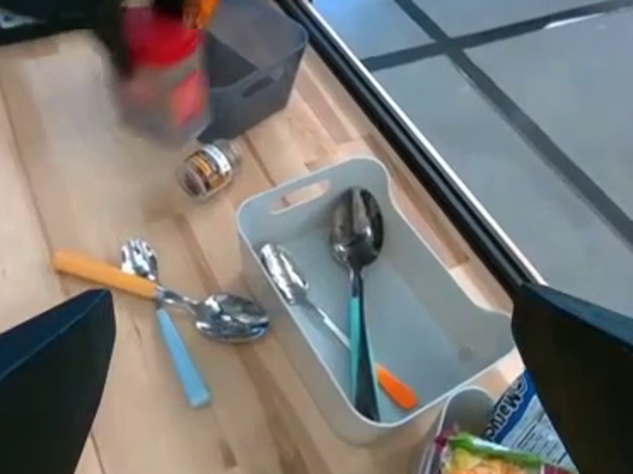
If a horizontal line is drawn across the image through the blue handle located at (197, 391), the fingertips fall above it.
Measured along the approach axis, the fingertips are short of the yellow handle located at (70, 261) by 323 millimetres.
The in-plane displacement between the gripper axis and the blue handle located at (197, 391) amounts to 69 millimetres left and 200 millimetres down.
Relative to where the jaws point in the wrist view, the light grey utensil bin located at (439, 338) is 193 millimetres down.
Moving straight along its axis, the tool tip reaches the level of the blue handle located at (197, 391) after 238 millimetres.
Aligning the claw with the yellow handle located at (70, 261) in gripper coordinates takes 181 millimetres left and 136 millimetres down.
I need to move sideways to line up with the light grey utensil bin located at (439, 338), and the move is 122 millimetres right.
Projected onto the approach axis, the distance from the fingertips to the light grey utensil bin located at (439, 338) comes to 297 millimetres.
